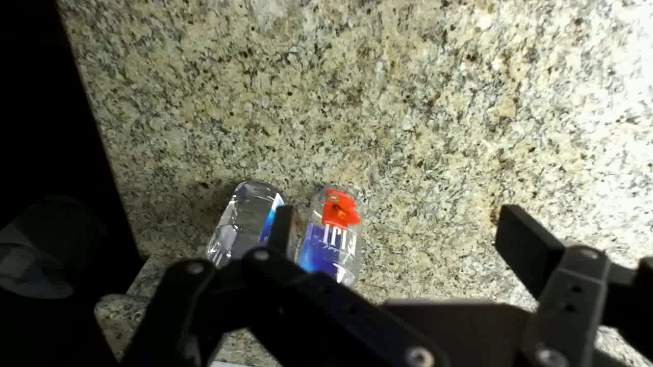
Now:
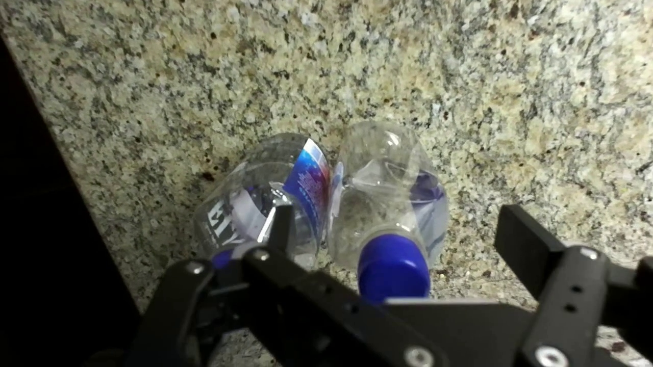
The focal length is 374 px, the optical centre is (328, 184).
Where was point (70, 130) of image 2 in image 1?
[113, 131]
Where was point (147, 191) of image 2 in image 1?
[160, 180]
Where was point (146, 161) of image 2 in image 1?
[164, 165]
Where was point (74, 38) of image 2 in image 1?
[132, 82]
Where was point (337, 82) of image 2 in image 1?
[305, 164]
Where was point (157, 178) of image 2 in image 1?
[169, 175]
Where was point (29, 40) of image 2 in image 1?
[97, 72]
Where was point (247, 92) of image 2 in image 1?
[245, 150]
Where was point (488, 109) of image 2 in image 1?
[390, 204]
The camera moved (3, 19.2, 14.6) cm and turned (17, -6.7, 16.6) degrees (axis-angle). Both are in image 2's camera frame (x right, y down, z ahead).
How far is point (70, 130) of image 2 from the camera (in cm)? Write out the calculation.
In image 1: (113, 131)
Lens distortion: small
Corrected for the turn = (113, 131) rotated by (-17, 6.7, -16.6) degrees = (173, 297)
Shift in y = 297 − 130 = 167 px
Pixels from centre = 297 − 184 = 113 px
Depth = (focal length × move down − pixels from centre × move ahead) / shift = (374 × 19.2 − 113 × 14.6) / 167 = (7180.8 − 1649.8) / 167 = 5531 / 167 = 33.1 cm
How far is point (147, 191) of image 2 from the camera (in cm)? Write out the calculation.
In image 1: (160, 180)
Lens distortion: small
Corrected for the turn = (160, 180) rotated by (-17, 6.7, -16.6) degrees = (224, 334)
Shift in y = 334 − 191 = 143 px
Pixels from centre = 334 − 184 = 150 px
Depth = (focal length × move down − pixels from centre × move ahead) / shift = (374 × 19.2 − 150 × 14.6) / 143 = (7180.8 − 2190) / 143 = 4990.8 / 143 = 34.9 cm
